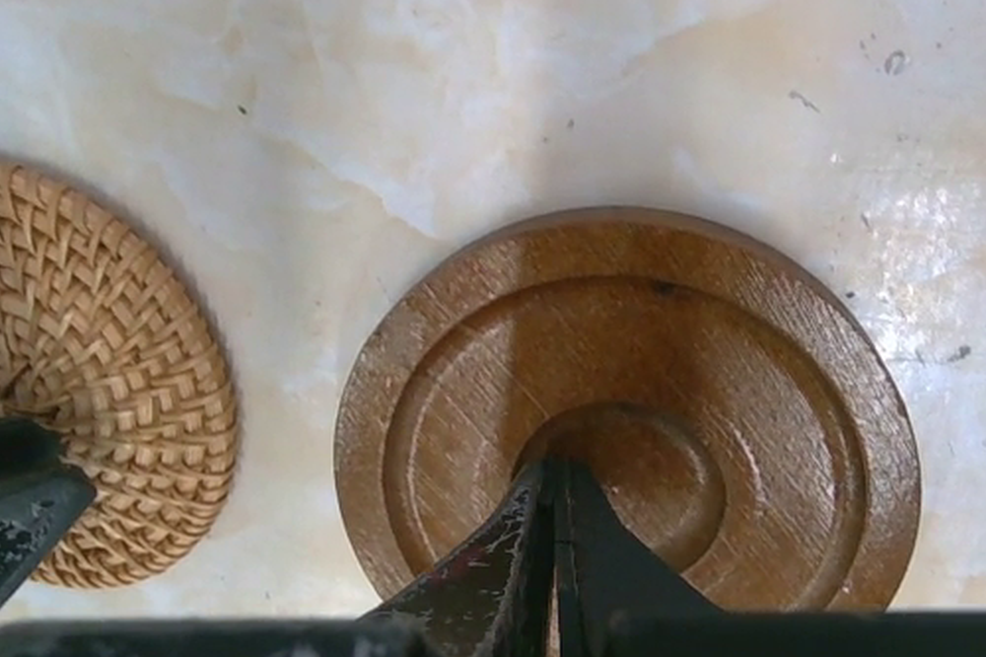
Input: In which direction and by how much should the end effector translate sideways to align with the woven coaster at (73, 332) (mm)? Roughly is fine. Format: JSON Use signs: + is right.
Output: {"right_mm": -96}
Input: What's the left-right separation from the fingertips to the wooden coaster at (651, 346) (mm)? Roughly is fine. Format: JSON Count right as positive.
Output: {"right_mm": 17}
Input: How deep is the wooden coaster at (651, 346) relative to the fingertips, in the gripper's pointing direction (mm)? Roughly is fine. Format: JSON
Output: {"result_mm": 8}
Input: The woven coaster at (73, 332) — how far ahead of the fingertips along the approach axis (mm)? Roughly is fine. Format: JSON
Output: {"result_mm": 21}
